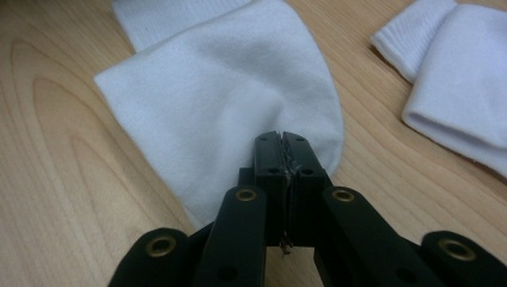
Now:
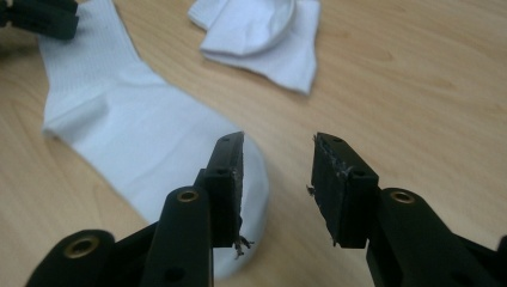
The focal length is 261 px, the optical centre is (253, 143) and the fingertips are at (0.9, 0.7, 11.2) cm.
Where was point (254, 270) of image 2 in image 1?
out of view
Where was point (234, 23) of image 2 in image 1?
[463, 74]
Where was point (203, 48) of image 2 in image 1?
[418, 112]
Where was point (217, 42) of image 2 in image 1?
[445, 108]
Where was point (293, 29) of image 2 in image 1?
out of view
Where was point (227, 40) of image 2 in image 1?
[465, 108]
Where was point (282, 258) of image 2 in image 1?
out of view
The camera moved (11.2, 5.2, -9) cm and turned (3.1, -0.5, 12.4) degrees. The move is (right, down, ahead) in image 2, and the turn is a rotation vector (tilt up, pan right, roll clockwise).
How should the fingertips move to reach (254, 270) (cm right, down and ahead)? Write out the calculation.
Same point in image 1: out of view, so can't triangulate
Depth by eye ≈ 14.4 cm
Right of the camera = (x - centre x) × depth / focal length = (254 - 253) × 14.4 / 261 = 0.1 cm
Down from the camera = (y - centre y) × depth / focal length = (270 - 143) × 14.4 / 261 = 7.0 cm
From the fingertips = (right, down, depth) - fingertips = (0.1, 7.0, 14.4) - (0.9, 0.7, 11.2) = (-0.8, 6.3, 3.2) cm
Between the fingers? no
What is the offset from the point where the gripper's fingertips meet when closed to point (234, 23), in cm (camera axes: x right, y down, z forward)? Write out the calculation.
Same point in image 1: (463, 74)
Lens distortion: small
Without the rotation = (463, 74) rotated by (-3.1, 0.5, -12.4) degrees = (445, 45)
Parallax in x = 445 - 234 = 211 px
Pixels from centre = 445 - 253 = 192 px
Depth = (focal length × move right - pixels from centre × move ahead) / parallax = (261 × 11.2 - 192 × (-9)) / 211 = (2923.2 - (-1728)) / 211 = 4651.2 / 211 = 22.0 cm
Right of the camera = (x - centre x) × depth / focal length = (234 - 253) × 22.0 / 261 = -1.6 cm
Down from the camera = (y - centre y) × depth / focal length = (23 - 143) × 22.0 / 261 = -10.1 cm
From the fingertips = (right, down, depth) - fingertips = (-1.6, -10.1, 22.0) - (0.9, 0.7, 11.2) = (-2.5, -10.8, 10.8) cm
Between the fingers? no
